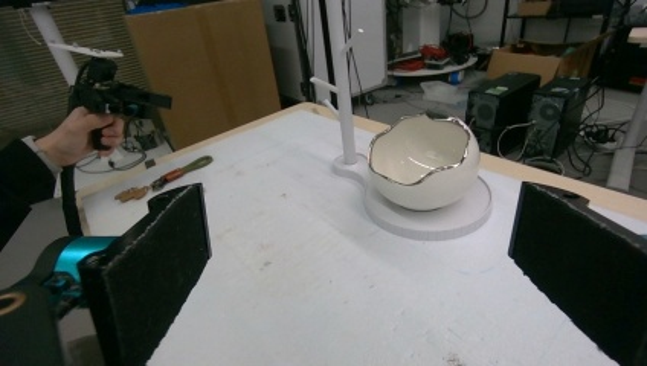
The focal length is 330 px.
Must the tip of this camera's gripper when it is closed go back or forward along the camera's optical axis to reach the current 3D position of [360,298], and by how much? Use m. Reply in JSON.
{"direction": "forward", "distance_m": 0.223}

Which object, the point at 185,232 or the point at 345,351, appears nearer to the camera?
the point at 185,232

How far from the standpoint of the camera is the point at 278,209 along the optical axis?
1.597ft

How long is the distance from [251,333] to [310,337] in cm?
5.9

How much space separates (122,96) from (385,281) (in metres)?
0.496

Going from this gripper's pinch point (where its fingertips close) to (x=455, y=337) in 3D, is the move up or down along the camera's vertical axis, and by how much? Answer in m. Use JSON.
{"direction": "down", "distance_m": 0.125}

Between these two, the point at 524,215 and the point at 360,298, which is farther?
the point at 360,298

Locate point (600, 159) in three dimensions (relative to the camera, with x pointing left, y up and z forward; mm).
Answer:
(-1306, 115, 1542)

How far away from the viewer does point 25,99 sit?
7.512 feet

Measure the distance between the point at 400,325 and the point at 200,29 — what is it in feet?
6.308

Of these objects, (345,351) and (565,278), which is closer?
(565,278)

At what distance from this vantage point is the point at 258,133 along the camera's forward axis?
0.752m

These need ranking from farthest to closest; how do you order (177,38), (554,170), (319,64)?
(319,64)
(177,38)
(554,170)

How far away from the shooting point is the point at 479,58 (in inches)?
123.09

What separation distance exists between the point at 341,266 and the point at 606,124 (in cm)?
197.9

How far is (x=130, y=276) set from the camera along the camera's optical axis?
60 mm

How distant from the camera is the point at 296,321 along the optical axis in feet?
1.058

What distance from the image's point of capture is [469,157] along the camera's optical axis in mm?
363

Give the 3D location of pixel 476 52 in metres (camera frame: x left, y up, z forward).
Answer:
(-1.472, 1.252, 3.136)

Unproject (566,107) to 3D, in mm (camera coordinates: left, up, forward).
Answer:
(-1094, 342, 1469)

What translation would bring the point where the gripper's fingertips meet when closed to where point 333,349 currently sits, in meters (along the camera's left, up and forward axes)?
(-0.001, -0.139, 0.180)

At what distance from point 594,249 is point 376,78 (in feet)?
9.400

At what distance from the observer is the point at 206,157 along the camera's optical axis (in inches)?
26.28

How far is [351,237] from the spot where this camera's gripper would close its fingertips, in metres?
0.310

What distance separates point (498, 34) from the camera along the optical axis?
2982 mm

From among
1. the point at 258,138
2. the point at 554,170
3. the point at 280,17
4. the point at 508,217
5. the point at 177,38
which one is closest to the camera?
the point at 508,217

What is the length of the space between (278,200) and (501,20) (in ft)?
10.748
